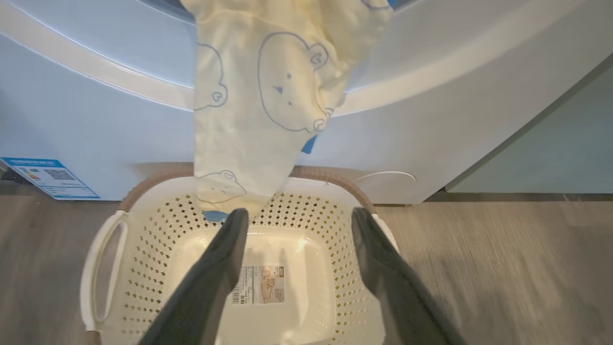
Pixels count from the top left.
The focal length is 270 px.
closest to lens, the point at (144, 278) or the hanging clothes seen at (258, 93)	hanging clothes seen at (258, 93)
